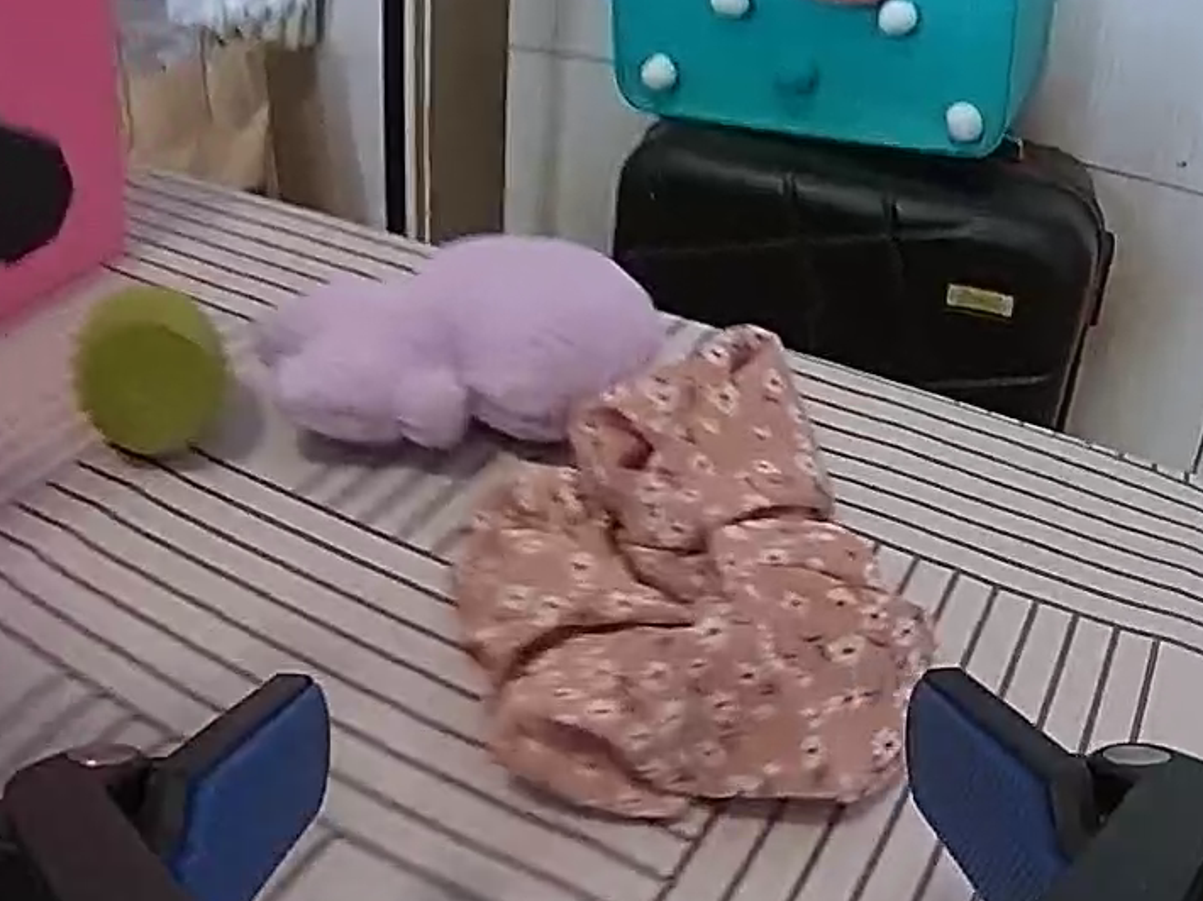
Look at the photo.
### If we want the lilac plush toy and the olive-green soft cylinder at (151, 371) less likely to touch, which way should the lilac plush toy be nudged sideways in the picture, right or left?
right

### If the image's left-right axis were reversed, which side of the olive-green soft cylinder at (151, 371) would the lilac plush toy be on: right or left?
left

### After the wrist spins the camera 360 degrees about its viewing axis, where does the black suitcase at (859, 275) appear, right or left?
right

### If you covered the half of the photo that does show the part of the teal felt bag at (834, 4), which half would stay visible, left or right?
left

